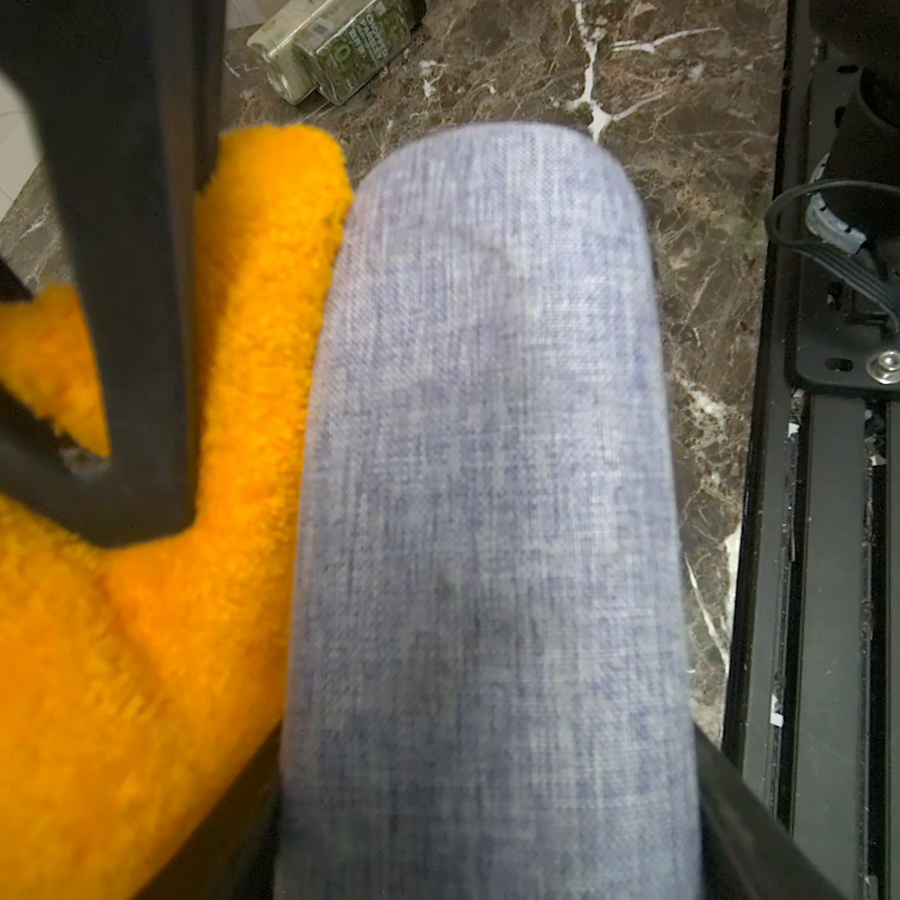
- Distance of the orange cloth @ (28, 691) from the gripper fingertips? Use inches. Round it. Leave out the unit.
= 3
